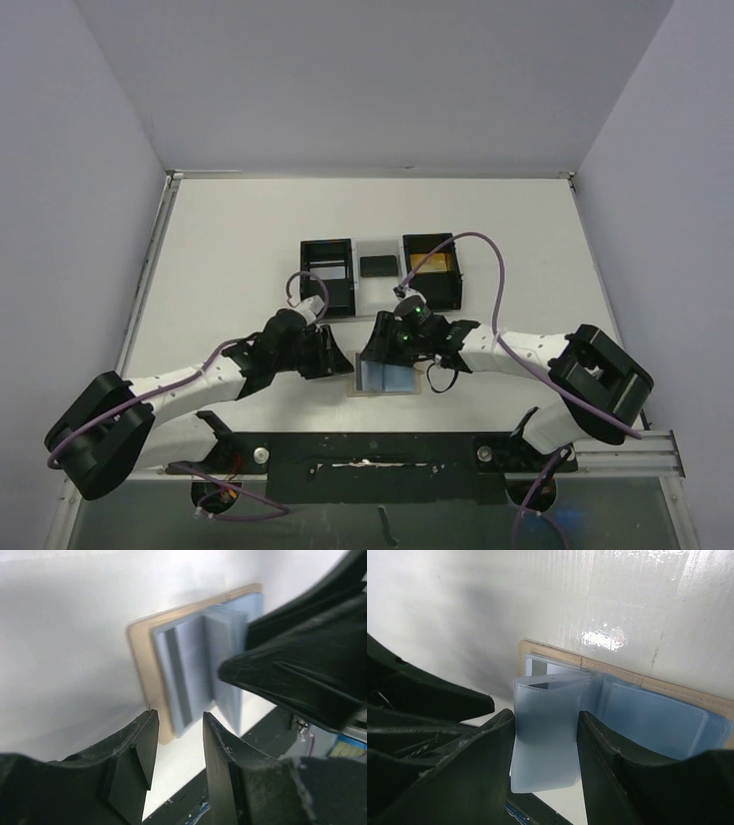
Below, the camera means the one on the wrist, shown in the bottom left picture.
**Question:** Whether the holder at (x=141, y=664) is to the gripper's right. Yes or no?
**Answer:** No

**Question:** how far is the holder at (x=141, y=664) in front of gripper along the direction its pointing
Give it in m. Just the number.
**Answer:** 0.030

